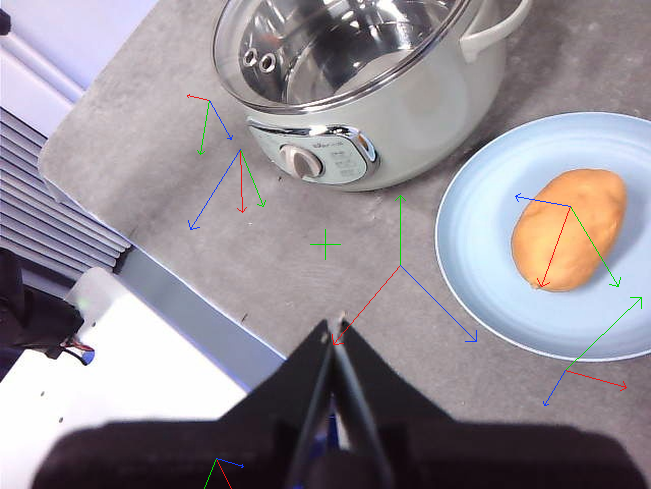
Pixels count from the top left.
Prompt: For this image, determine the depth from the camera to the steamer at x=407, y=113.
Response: 13.9 inches.

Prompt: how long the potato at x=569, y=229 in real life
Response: I make the potato at x=569, y=229 about 3.7 inches.

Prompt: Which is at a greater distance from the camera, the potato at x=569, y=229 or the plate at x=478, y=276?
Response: I think the plate.

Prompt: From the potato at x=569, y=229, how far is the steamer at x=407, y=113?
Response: Around 5.6 inches, point to point.

